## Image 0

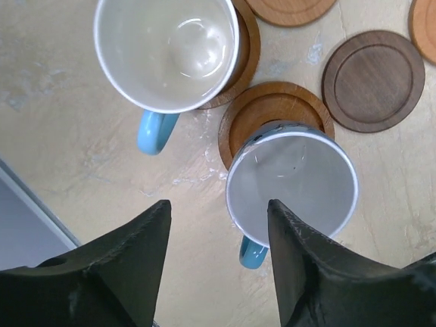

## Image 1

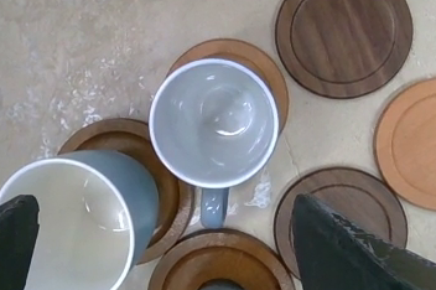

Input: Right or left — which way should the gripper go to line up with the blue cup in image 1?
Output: left
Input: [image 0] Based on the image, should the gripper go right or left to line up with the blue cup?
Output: right
